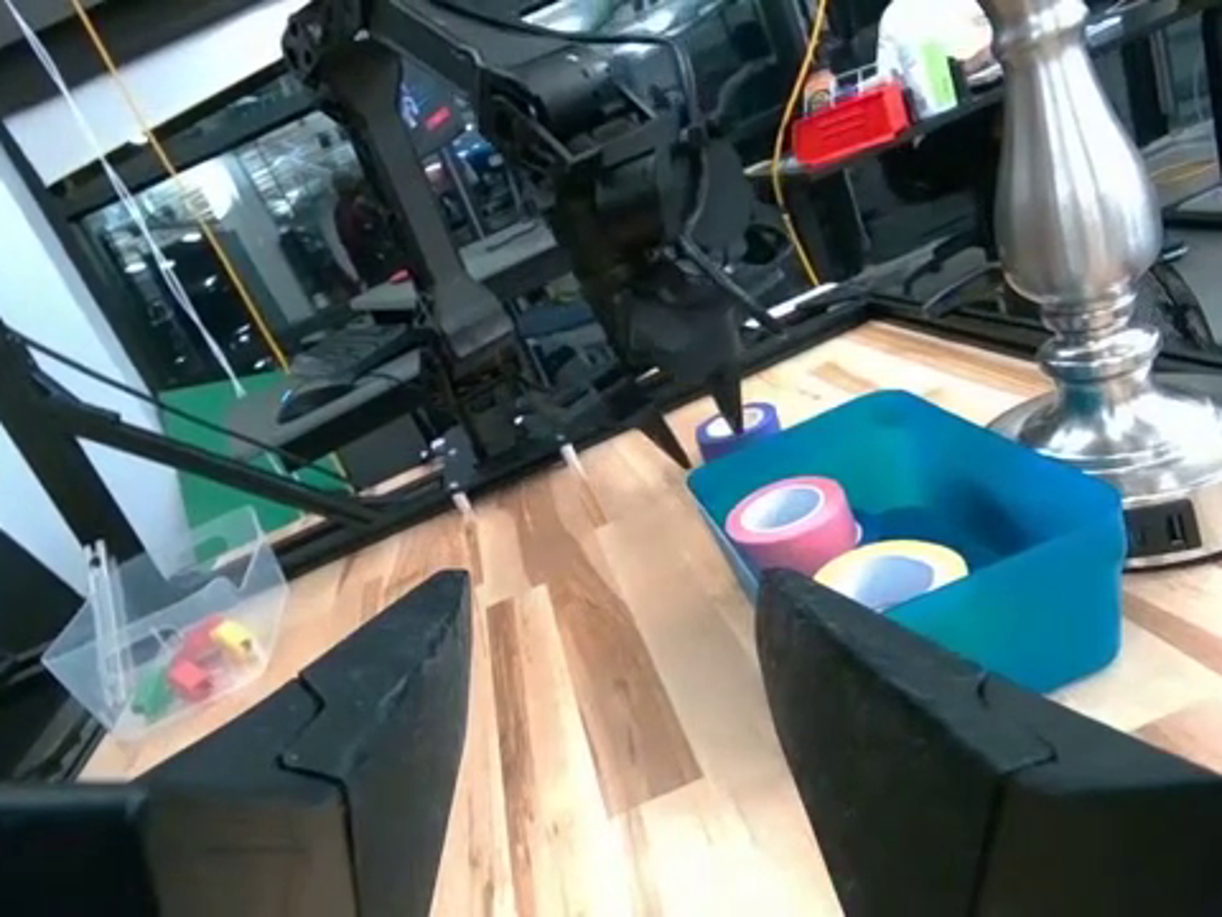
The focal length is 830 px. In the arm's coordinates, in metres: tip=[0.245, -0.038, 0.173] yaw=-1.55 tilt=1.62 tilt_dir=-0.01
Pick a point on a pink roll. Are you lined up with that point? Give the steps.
Pink roll: at (790, 526)
Spot straight below the gripper: below the picture
Offset right in the picture: about 0.054 m
Offset up in the picture: about 0.234 m
Picture right, in the arm's axes = (cos(yaw), sin(yaw)) = (cos(-1.55), sin(-1.55)) = (0.021, -1.000)
Picture up, in the arm's axes = (-sin(yaw), cos(yaw)) = (1.000, 0.021)
Move = offset right * picture right + offset up * picture up = 0.054 * (0.021, -1.000) + 0.234 * (1.000, 0.021) = (0.235, -0.049) m
New position = tip + move = (0.245, -0.038) + (0.235, -0.049) = (0.480, -0.087) m
Length of the move = sqrt(0.235^2 + (-0.049)^2) = 0.240 m
Lined up (within 0.02 m)? 0.240 >= 0.02, so no
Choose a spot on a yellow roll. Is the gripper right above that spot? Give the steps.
Yellow roll: at (892, 571)
Spot straight below the gripper: below the picture
Offset right in the picture: about 0.082 m
Offset up in the picture: about 0.206 m
Picture right, in the arm's axes = (cos(yaw), sin(yaw)) = (cos(-1.55), sin(-1.55)) = (0.021, -1.000)
Picture up, in the arm's axes = (-sin(yaw), cos(yaw)) = (1.000, 0.021)
Move = offset right * picture right + offset up * picture up = 0.082 * (0.021, -1.000) + 0.206 * (1.000, 0.021) = (0.208, -0.078) m
New position = tip + move = (0.245, -0.038) + (0.208, -0.078) = (0.453, -0.116) m
Length of the move = sqrt(0.208^2 + (-0.078)^2) = 0.222 m
Lined up (within 0.02 m)? 0.222 >= 0.02, so no
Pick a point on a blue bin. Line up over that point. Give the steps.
Blue bin: at (948, 485)
Spot straight below the gripper: below the picture
Offset right in the picture: about 0.143 m
Offset up in the picture: about 0.295 m
Picture right, in the arm's axes = (cos(yaw), sin(yaw)) = (cos(-1.55), sin(-1.55)) = (0.021, -1.000)
Picture up, in the arm's axes = (-sin(yaw), cos(yaw)) = (1.000, 0.021)
Move = offset right * picture right + offset up * picture up = 0.143 * (0.021, -1.000) + 0.295 * (1.000, 0.021) = (0.298, -0.137) m
New position = tip + move = (0.245, -0.038) + (0.298, -0.137) = (0.543, -0.175) m
Length of the move = sqrt(0.298^2 + (-0.137)^2) = 0.328 m
Lined up to begin with (within 0.02 m)? 0.328 >= 0.02, so no
